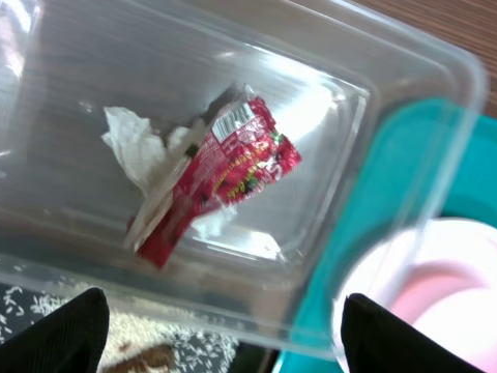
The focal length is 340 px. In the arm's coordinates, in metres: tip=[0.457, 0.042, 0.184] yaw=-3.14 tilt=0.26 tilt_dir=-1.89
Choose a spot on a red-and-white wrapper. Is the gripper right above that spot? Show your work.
Red-and-white wrapper: pixel (221, 177)
Spot straight below the gripper: (209, 197)
Offset right in the picture ≈ 0.008 m
Offset up in the picture ≈ 0.013 m
Picture right, in the arm's axes = (cos(yaw), sin(yaw)) = (cos(-3.14), sin(-3.14)) = (-1.000, -0.002)
Picture up, in the arm's axes = (-sin(yaw), cos(yaw)) = (0.002, -1.000)
Move = offset right * picture right + offset up * picture up = 0.008 * (-1.000, -0.002) + 0.013 * (0.002, -1.000) = (-0.008, -0.013) m
Goal = tip + move = (0.457, 0.042) + (-0.008, -0.013) = (0.449, 0.029) m
Distance to move = sqrt((-0.008)^2 + (-0.013)^2) = 0.015 m
Lined up (within 0.02 m)? 0.015 < 0.02, so yes
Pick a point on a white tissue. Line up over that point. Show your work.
White tissue: pixel (138, 150)
Spot straight below the gripper: (209, 197)
Offset right in the picture ≈ -0.052 m
Offset up in the picture ≈ 0.026 m
Picture right, in the arm's axes = (cos(yaw), sin(yaw)) = (cos(-3.14), sin(-3.14)) = (-1.000, -0.002)
Picture up, in the arm's axes = (-sin(yaw), cos(yaw)) = (0.002, -1.000)
Move = offset right * picture right + offset up * picture up = -0.052 * (-1.000, -0.002) + 0.026 * (0.002, -1.000) = (0.052, -0.026) m
Goal = tip + move = (0.457, 0.042) + (0.052, -0.026) = (0.509, 0.016) m
Distance to move = sqrt(0.052^2 + (-0.026)^2) = 0.058 m
Lined up already (within 0.02 m)? 0.058 >= 0.02, so no
